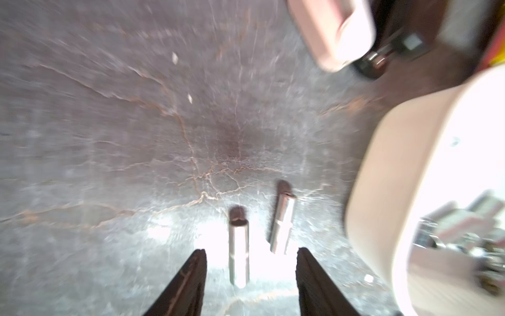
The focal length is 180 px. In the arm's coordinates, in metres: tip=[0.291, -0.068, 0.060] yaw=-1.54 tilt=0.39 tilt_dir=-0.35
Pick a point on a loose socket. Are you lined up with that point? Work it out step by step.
Loose socket: pixel (238, 246)
Spot straight below the gripper: (240, 211)
Error right in the picture ≈ -0.003 m
Error up in the picture ≈ -0.020 m
Picture right, in the arm's axes = (cos(yaw), sin(yaw)) = (cos(-1.54), sin(-1.54)) = (0.031, -1.000)
Picture up, in the arm's axes = (-sin(yaw), cos(yaw)) = (1.000, 0.031)
Move = error right · picture right + error up · picture up = -0.003 · (0.031, -1.000) + (-0.020) · (1.000, 0.031) = (-0.020, 0.002) m
Goal = tip + move = (0.291, -0.068) + (-0.020, 0.002) = (0.271, -0.066) m
Length of the move = √((-0.020)² + 0.002²) = 0.02010 m
Lined up (within 0.02 m)? 0.02010 ≥ 0.02, so no
